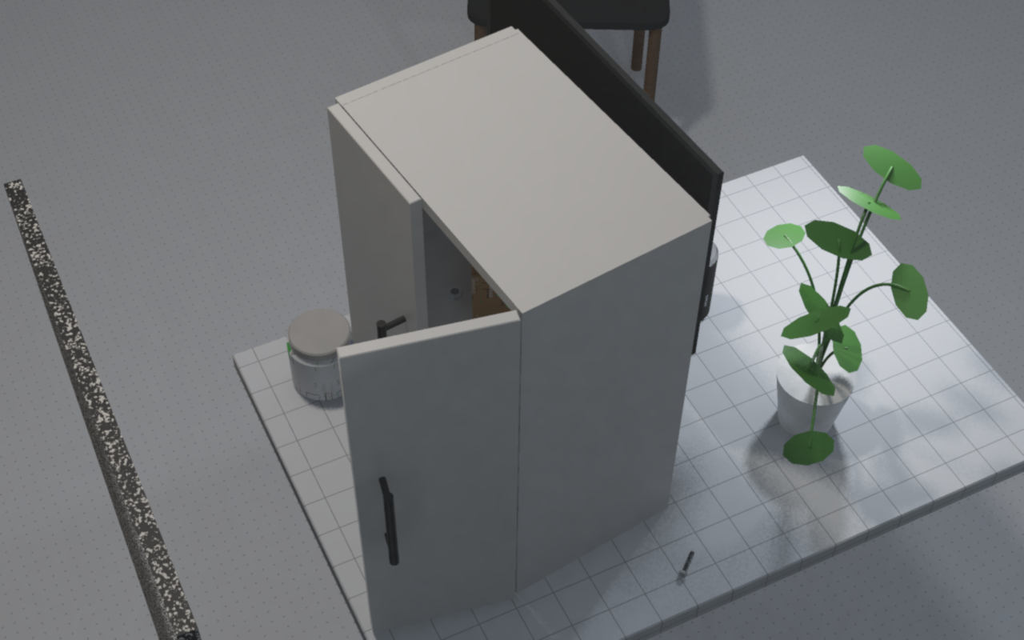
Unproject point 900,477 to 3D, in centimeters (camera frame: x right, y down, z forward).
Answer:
(50.3, 20.4, 195.6)

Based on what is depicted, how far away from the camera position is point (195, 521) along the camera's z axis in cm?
294.3

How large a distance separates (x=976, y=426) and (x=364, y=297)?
837mm

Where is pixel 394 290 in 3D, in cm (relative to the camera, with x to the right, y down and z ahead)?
(-13.2, -3.3, 170.3)

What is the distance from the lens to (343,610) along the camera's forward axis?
2818mm

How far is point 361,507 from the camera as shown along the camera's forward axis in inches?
62.92

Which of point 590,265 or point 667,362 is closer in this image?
point 590,265

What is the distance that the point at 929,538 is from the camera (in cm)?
293.2

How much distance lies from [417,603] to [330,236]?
1779 mm

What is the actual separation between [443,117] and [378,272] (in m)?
0.206

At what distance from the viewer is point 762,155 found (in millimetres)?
3637

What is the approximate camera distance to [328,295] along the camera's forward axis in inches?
131.12

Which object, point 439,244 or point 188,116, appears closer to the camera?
point 439,244

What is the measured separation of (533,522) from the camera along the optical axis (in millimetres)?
1742

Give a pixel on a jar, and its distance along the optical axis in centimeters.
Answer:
[318,352], 195.9 centimeters

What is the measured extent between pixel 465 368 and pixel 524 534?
0.348 m

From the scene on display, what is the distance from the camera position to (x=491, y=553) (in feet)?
5.707

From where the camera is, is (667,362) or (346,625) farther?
(346,625)
